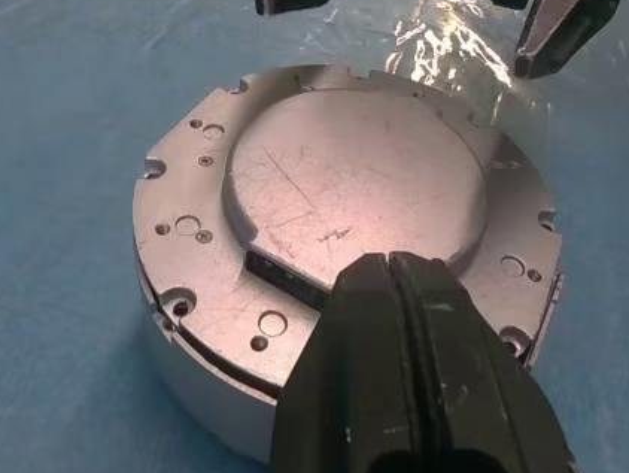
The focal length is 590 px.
less depth (the lid near [352, 179] vs the surface at [370, 381]) ... The surface at [370, 381]
the surface at [133, 139] depth ... 20.2 cm
the surface at [3, 361] distance to camera ... 13.7 cm
lens-to-motor housing near [197, 373] distance ... 10.7 cm
the surface at [316, 97] camera range ... 14.0 cm
